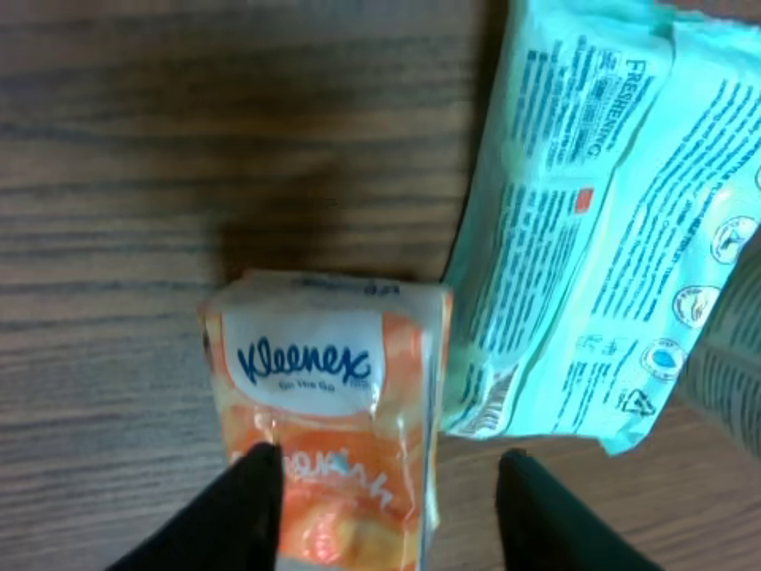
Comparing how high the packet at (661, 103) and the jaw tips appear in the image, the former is higher.
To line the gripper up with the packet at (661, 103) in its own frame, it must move 2.4 in up.
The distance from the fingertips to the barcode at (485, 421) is 1.8 in.
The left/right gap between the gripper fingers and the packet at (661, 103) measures 2.1 in to the right.
